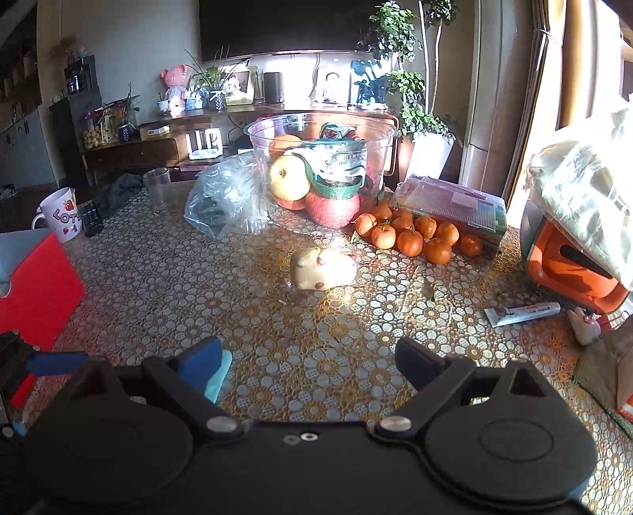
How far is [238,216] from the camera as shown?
43.4cm

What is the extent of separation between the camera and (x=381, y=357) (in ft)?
0.897

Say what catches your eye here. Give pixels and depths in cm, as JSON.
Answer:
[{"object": "white tube", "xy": [522, 313], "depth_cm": 28.8}]

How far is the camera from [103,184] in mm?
2062

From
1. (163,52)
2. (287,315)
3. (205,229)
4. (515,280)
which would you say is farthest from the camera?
(163,52)

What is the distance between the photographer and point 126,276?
37.3 cm

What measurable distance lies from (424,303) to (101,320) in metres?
0.402

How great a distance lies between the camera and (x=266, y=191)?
1.530 ft

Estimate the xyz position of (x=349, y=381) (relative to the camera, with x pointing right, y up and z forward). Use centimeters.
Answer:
(3.5, -10.0, 25.4)

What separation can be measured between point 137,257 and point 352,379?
363 millimetres

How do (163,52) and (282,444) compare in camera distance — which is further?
(163,52)

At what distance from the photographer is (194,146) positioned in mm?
1834

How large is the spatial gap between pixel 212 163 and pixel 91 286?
1651 millimetres

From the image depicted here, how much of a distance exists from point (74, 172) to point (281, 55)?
2.204 m

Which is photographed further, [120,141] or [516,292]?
[120,141]

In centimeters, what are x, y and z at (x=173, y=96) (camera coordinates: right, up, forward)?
(-100.3, 127.9, 172.3)

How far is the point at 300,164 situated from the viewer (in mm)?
401

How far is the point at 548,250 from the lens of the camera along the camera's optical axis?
286mm
